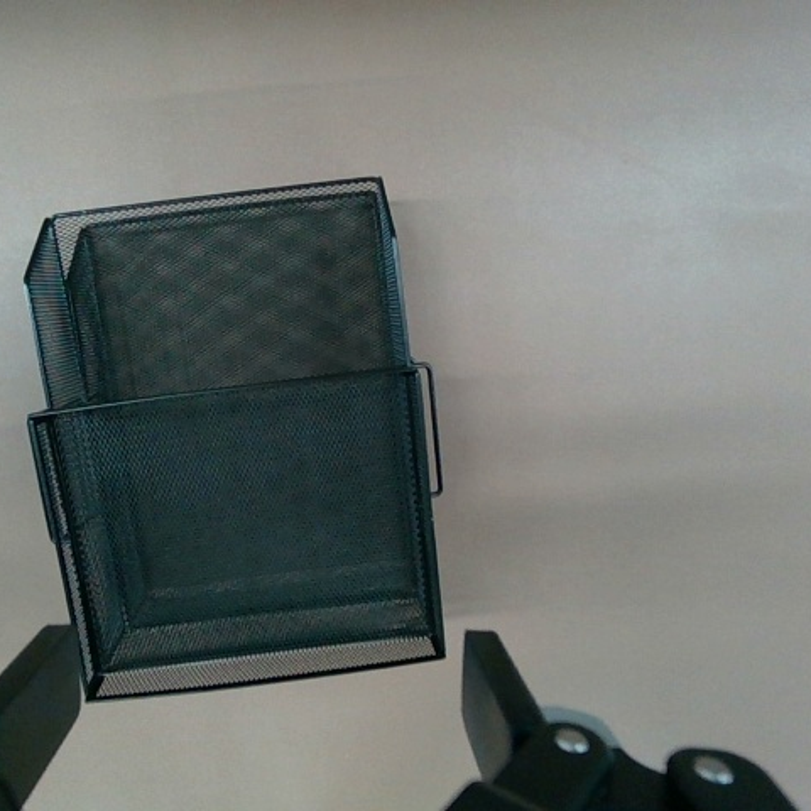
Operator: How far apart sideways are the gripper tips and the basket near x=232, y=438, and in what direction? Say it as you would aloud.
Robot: Six centimetres to the left
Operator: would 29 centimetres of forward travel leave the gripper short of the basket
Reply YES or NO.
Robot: YES
